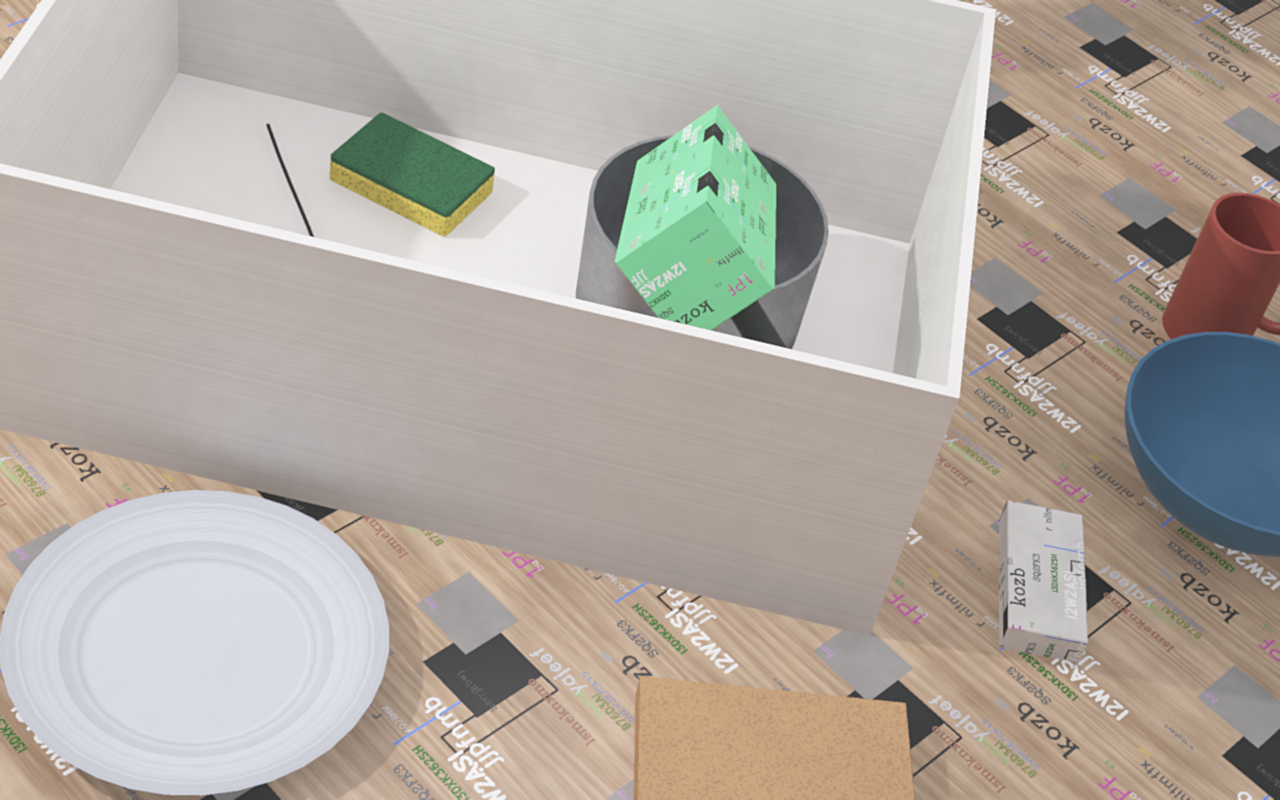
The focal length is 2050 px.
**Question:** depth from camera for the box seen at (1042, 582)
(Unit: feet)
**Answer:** About 4.4 ft

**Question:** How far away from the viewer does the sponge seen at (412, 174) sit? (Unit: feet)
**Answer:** About 5.0 ft

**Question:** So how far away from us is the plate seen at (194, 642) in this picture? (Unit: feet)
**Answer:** About 4.0 ft

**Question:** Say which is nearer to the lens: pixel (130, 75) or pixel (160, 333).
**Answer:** Pixel (160, 333)

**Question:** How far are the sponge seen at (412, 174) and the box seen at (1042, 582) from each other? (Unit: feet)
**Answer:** About 1.8 ft

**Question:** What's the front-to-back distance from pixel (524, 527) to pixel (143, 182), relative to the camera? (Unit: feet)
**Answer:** About 0.7 ft

